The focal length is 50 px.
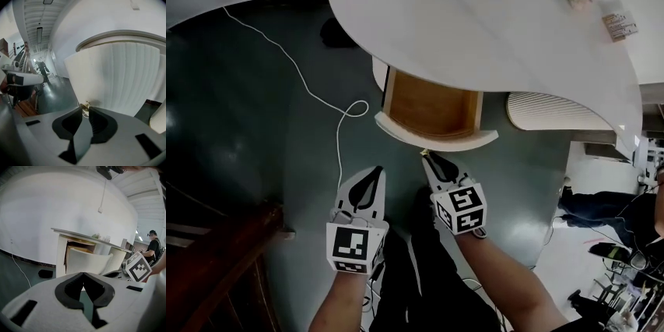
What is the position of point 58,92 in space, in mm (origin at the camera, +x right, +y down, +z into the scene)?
(-761, 293, 1402)

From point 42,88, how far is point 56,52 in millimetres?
1811

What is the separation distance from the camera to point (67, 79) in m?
2.16

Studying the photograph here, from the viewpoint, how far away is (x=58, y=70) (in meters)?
2.72

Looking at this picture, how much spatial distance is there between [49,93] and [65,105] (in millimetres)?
996

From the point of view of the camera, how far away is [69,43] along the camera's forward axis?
1067 mm

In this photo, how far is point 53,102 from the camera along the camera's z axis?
1.05m

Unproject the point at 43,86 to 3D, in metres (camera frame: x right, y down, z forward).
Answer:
(-2.145, 0.187, 2.267)

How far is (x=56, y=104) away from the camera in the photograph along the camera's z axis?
981 mm

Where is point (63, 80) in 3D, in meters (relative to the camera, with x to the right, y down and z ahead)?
(-0.981, -0.135, 2.313)

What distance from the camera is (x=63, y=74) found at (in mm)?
2425

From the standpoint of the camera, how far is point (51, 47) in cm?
217.0

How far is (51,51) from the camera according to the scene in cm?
233.9

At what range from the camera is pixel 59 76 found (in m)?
3.16

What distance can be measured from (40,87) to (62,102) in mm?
1408

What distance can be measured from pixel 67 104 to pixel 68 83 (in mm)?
996
